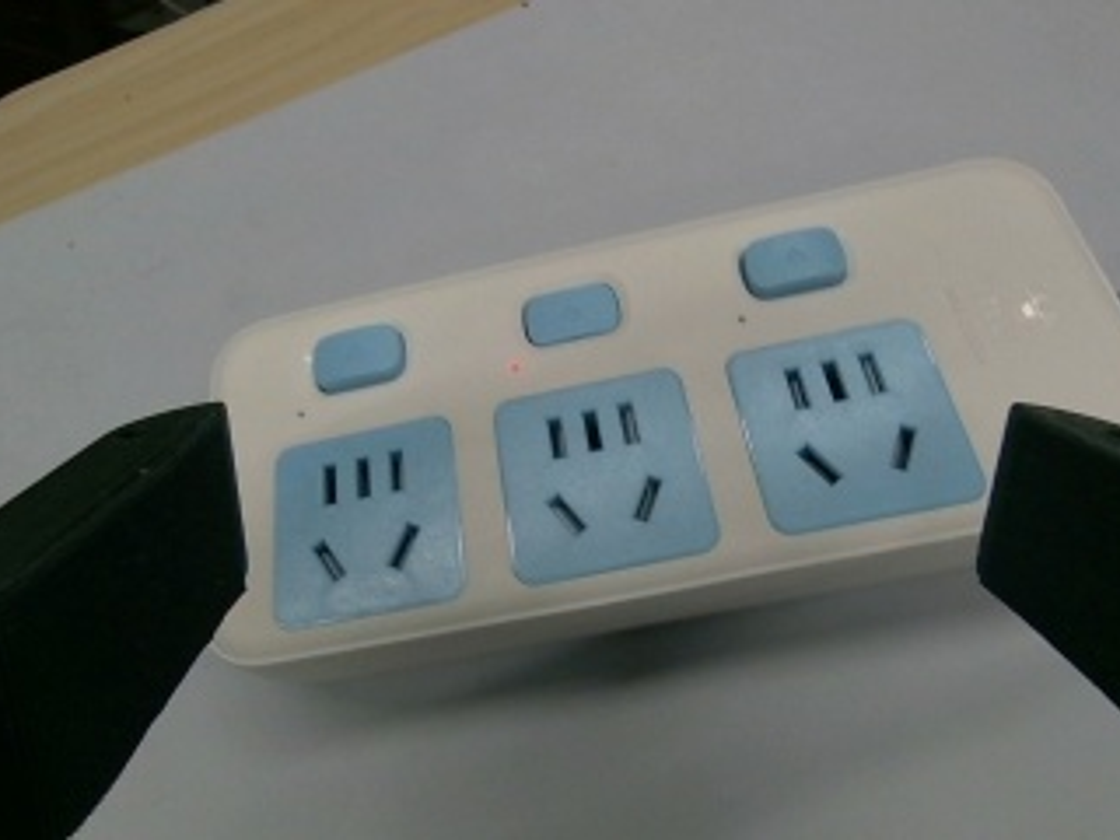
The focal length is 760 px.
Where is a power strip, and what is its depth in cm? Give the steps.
Location: (656, 411)
Edge pixels: (640, 238), (718, 608)
Size in the image = sqrt((718 - 640)^2 + (608 - 238)^2) = 378 px
Real size: about 7.0 cm
Distance = focal length * real size / size in the image = 760 * 7.0 / 378 = 14.1 cm
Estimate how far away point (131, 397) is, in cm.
19.0
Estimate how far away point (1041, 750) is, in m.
0.126
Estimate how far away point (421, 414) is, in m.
0.140
